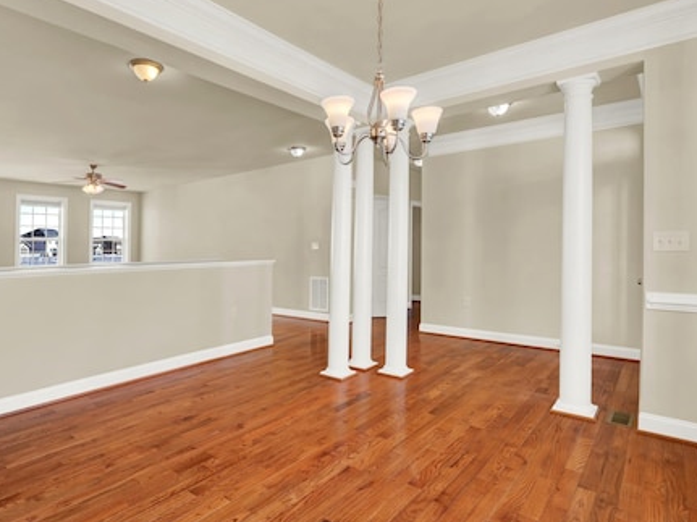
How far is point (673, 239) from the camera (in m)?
2.826
